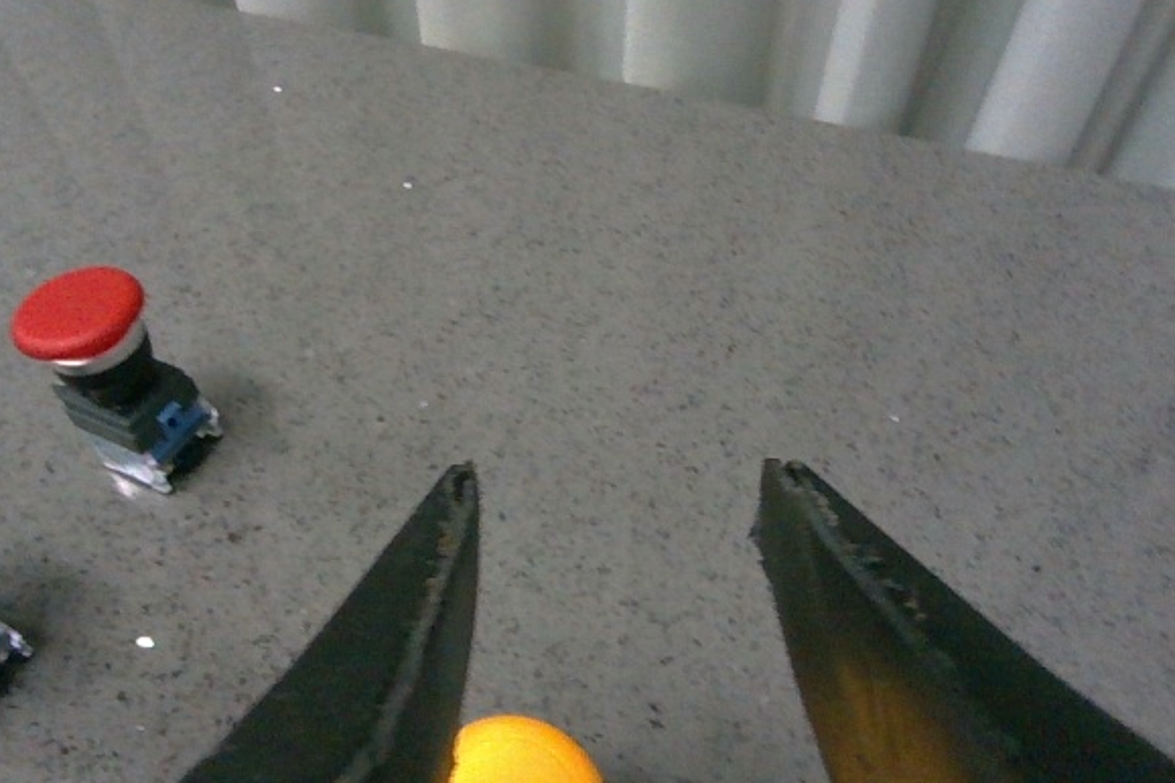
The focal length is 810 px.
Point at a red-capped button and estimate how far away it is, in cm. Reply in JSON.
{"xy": [82, 311], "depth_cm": 24.4}
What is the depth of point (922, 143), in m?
0.442
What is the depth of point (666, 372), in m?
0.326
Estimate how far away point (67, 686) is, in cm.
24.0
